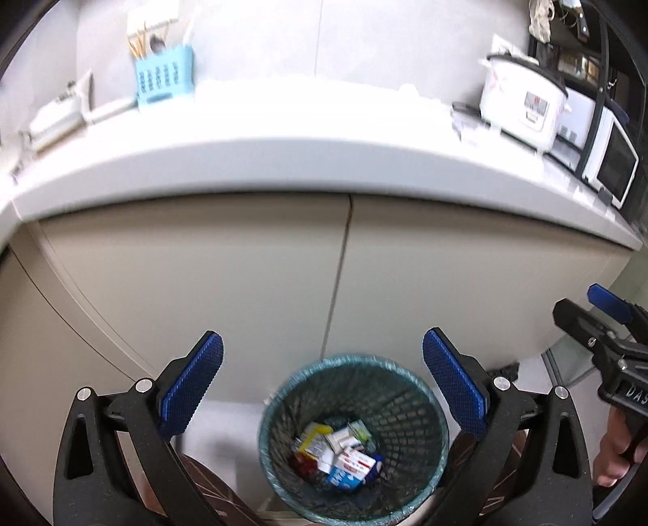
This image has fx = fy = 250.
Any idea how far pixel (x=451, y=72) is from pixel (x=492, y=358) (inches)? 33.5 inches
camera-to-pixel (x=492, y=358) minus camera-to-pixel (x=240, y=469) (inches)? 3.1 inches
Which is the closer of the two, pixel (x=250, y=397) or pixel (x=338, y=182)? pixel (x=338, y=182)
